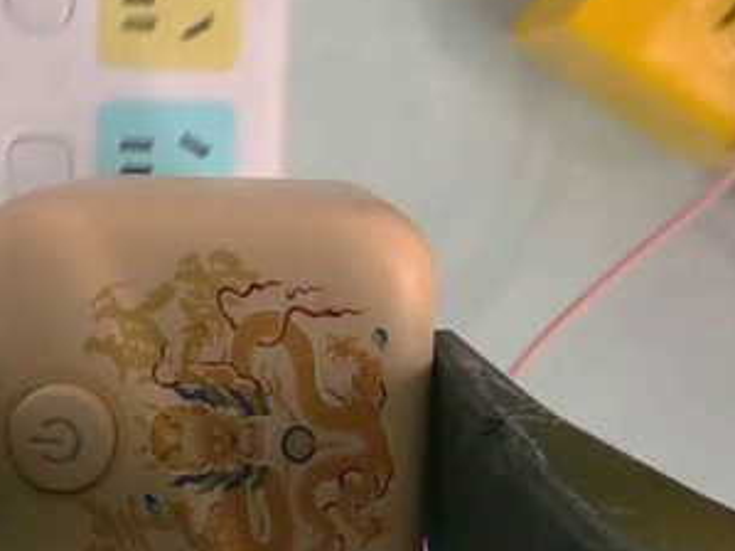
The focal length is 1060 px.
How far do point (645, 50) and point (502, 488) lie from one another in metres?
0.153

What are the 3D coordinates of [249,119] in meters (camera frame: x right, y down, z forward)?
(-0.029, -0.038, 0.253)

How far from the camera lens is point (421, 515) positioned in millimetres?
128

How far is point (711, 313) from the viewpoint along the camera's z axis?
305 millimetres

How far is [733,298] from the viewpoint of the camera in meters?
0.305

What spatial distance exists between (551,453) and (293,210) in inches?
1.64

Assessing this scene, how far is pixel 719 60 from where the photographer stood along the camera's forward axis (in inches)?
9.12

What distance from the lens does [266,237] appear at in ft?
0.404

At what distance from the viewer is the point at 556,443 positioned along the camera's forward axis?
10.4 centimetres

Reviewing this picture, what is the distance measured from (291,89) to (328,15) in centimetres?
2.2

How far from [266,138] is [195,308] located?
0.137 metres

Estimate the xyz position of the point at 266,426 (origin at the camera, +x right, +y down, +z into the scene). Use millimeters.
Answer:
(-12, 17, 123)

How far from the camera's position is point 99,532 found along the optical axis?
0.399ft

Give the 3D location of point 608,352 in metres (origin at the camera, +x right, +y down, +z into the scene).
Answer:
(0.065, 0.021, 0.304)

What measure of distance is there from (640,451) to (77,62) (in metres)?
0.187

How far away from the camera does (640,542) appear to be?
80mm

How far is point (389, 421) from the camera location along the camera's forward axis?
125 millimetres

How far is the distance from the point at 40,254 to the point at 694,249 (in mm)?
220
